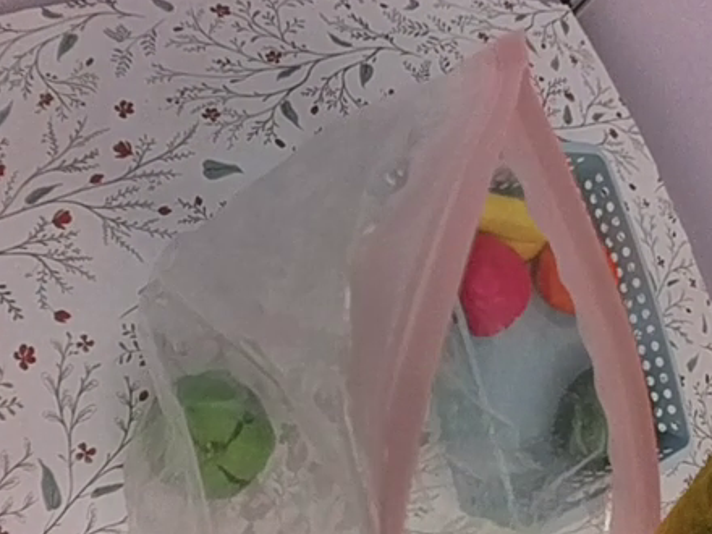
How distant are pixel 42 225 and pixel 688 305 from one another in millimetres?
664

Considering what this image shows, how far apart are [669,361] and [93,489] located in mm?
465

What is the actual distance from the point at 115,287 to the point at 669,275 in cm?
57.4

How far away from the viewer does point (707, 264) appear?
0.63 meters

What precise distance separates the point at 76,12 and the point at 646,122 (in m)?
0.71

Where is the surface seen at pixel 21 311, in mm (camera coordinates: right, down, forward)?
(-238, 28, 344)

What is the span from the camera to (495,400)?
43.5 centimetres

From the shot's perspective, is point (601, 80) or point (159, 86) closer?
point (159, 86)

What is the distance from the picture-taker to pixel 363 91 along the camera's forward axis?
1.664ft

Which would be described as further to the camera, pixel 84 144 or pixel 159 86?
pixel 159 86

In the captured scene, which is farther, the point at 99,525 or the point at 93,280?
the point at 93,280

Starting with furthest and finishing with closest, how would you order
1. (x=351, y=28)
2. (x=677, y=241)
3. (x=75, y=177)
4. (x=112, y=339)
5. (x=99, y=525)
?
(x=677, y=241) > (x=351, y=28) > (x=75, y=177) > (x=112, y=339) > (x=99, y=525)

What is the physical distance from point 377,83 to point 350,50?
0.04 m

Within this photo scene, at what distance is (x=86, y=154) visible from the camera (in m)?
0.40

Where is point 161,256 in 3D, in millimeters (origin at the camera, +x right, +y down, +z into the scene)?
(-144, -9, 392)

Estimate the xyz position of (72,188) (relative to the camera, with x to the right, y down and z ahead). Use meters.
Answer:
(-0.218, -0.062, 0.385)

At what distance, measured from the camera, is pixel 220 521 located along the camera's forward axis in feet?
1.11

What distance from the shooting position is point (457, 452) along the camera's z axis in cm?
40.7

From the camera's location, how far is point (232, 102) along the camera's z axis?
0.46 meters

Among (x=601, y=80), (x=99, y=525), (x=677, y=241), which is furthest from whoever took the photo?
(x=601, y=80)

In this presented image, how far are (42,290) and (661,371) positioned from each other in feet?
1.65

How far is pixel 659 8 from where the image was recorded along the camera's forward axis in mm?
620

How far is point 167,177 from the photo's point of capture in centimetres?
41.4
